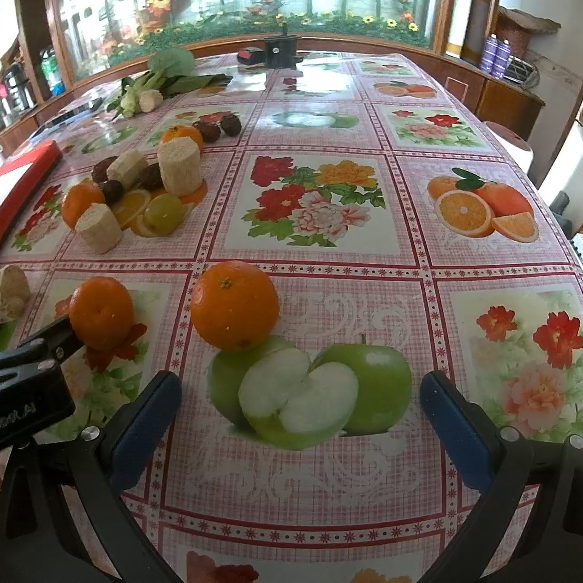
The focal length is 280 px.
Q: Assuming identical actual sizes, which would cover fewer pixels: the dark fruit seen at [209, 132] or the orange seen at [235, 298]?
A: The dark fruit
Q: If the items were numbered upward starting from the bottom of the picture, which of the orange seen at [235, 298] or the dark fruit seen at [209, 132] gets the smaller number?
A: The orange
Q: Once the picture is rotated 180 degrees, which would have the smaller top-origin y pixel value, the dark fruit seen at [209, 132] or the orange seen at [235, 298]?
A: The orange
